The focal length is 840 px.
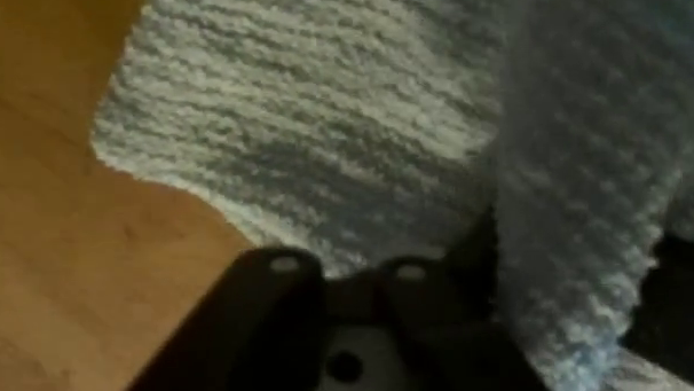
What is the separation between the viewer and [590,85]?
0.125 metres

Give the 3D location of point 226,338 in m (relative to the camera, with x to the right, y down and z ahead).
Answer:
(-0.015, 0.018, 0.111)

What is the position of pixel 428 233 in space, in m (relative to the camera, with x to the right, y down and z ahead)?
(0.015, 0.007, 0.157)

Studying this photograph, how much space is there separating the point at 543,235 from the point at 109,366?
153mm

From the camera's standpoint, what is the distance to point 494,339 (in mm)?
102

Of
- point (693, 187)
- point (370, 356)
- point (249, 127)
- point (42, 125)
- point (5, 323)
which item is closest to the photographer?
point (370, 356)

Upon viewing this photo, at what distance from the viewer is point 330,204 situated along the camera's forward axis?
16.3 centimetres

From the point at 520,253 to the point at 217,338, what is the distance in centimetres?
4.8

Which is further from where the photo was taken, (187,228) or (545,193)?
(187,228)

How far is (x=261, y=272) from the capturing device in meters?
0.127

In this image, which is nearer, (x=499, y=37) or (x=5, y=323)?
(x=499, y=37)

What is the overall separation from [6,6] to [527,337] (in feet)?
0.483

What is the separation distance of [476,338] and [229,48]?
0.085 metres

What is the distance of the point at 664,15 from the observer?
0.402 feet

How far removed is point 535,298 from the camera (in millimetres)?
127

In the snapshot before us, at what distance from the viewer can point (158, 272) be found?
8.81 inches

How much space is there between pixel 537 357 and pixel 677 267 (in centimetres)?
2.8

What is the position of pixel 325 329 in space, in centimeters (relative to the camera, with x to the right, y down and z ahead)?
(-0.3, 1.8, 11.6)

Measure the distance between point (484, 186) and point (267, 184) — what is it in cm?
4.3

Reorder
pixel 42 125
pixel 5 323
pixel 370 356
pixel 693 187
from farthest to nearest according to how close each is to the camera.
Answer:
pixel 5 323, pixel 42 125, pixel 693 187, pixel 370 356

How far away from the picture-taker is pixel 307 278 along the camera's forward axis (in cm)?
12.2

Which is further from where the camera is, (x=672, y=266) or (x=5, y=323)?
(x=5, y=323)

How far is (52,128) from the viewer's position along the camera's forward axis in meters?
0.213
